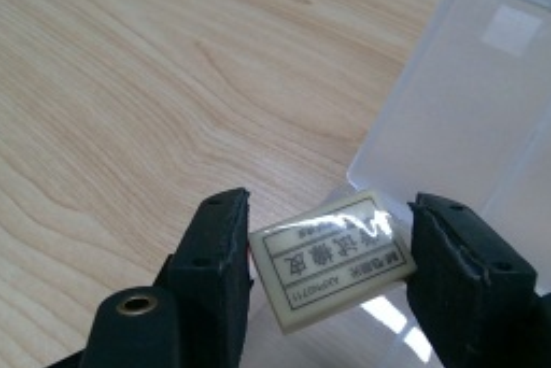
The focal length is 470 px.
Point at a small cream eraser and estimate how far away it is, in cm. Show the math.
Location: (321, 280)
Edges: (312, 212), (351, 305)
Size in the image = sqrt((351 - 312)^2 + (305 - 212)^2) = 101 px
Actual size: about 2.2 cm
Depth = focal length * actual size / size in the image = 470 * 2.2 / 101 = 10.2 cm
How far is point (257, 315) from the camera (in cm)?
14.7
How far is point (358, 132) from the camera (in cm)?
19.2
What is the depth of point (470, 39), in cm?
13.5
